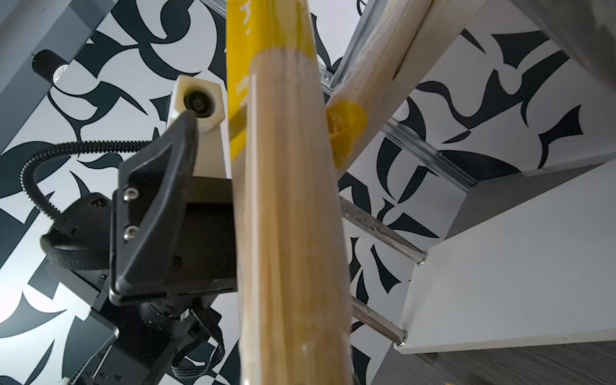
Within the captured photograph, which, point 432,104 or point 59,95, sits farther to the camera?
point 59,95

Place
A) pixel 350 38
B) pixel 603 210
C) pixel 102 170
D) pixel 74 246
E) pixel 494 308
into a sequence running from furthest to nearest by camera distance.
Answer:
pixel 102 170 > pixel 350 38 > pixel 494 308 > pixel 603 210 > pixel 74 246

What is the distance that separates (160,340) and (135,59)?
2.260 ft

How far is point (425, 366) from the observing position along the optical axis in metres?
0.561

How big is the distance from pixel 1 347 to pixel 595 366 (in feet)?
3.301

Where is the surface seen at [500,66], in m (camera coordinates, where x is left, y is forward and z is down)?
(-0.293, 0.486, -0.178)

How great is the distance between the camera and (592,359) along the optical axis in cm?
33.5

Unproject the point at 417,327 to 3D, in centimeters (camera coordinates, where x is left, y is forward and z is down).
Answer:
(-18.6, 53.2, 21.5)

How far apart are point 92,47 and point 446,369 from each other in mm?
951

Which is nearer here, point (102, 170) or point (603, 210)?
point (603, 210)

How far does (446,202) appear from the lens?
31.44 inches

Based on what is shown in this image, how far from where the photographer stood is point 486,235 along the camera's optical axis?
500mm

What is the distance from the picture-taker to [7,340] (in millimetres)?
656

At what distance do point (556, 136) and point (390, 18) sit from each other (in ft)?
1.600

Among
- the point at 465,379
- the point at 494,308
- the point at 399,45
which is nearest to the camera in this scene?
the point at 399,45

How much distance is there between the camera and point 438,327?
48.4 cm

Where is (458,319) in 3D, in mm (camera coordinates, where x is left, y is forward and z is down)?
(-219, 455, 173)

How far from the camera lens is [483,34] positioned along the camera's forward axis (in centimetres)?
46.2

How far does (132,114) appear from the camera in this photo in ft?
2.400

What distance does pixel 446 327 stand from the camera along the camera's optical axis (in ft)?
1.537

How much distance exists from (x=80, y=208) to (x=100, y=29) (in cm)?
69.5

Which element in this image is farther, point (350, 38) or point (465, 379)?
point (350, 38)
